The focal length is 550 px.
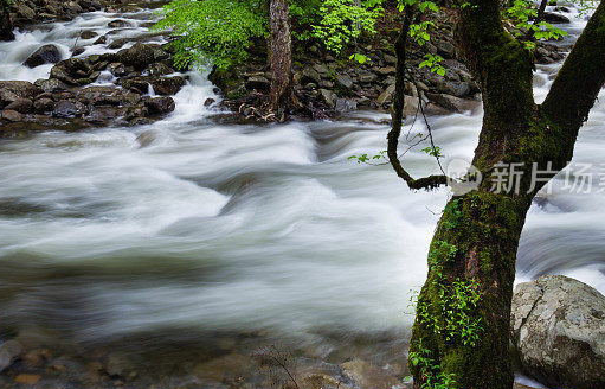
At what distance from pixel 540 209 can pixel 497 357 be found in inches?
212

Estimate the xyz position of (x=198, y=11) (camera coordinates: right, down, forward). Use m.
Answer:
(-2.45, -4.29, 12.48)

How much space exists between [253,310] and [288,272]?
3.17ft

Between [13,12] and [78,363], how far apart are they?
52.4 ft

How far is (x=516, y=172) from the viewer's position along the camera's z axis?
132 inches

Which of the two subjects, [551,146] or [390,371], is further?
[390,371]

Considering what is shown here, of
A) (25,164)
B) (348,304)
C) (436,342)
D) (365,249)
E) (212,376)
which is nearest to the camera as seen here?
(436,342)

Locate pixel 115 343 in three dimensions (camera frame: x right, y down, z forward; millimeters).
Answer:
(-1751, 1391, 4979)

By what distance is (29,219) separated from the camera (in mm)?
7473

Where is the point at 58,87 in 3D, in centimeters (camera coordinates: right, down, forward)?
(-579, -255, 1231)

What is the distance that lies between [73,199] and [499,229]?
6814 millimetres

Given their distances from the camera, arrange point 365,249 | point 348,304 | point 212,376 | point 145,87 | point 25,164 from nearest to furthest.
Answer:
1. point 212,376
2. point 348,304
3. point 365,249
4. point 25,164
5. point 145,87

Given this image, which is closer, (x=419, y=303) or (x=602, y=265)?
(x=419, y=303)

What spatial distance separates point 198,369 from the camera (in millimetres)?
4667

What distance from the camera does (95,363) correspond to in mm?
4594

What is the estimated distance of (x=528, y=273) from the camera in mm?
6741

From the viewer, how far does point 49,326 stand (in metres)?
5.06

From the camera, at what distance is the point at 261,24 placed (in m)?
12.8

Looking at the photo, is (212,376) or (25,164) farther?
(25,164)

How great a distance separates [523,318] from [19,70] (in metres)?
13.3

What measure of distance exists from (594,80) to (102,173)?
7885 mm

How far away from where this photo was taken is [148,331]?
5.25 meters

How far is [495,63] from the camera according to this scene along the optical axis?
3338mm
